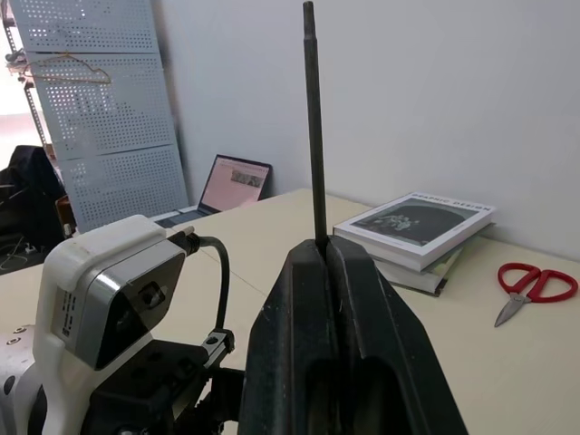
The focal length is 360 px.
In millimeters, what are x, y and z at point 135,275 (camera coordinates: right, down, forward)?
(-54, 21, 128)

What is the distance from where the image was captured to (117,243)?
135mm

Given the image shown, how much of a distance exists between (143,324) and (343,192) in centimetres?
73.1

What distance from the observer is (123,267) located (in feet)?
0.42

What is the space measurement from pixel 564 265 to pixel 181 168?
138.9 centimetres

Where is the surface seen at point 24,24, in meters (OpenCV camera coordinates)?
(-0.887, -0.657, 1.197)

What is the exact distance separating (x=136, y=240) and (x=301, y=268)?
91 mm

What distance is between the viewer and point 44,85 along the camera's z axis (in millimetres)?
1268

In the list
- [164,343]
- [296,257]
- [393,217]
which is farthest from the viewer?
[393,217]

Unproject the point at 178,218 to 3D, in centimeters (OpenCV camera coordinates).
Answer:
(-36.1, 0.4, 120.9)

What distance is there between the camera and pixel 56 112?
1308 millimetres

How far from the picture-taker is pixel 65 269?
120 millimetres

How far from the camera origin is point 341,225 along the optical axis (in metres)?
0.56

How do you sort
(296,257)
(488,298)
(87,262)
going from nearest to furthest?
(296,257)
(87,262)
(488,298)

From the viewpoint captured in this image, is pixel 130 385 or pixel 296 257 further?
pixel 130 385

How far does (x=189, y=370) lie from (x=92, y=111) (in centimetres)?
146.1

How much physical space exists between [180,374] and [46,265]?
2.74 inches

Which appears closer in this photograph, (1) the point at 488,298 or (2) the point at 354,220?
(1) the point at 488,298

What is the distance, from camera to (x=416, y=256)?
0.46m

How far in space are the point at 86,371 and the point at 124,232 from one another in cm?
5.7

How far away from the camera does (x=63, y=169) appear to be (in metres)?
1.36

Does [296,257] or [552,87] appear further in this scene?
[552,87]

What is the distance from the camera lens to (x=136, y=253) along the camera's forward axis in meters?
0.14
